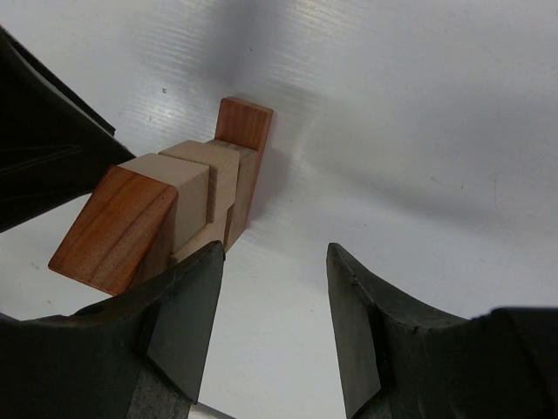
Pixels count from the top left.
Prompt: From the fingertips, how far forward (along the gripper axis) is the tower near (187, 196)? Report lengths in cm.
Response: 1.0 cm

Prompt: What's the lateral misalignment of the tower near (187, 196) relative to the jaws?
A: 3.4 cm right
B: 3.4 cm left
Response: B

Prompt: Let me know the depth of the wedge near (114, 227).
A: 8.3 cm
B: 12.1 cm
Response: B

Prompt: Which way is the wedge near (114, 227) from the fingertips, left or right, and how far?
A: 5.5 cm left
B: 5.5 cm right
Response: A

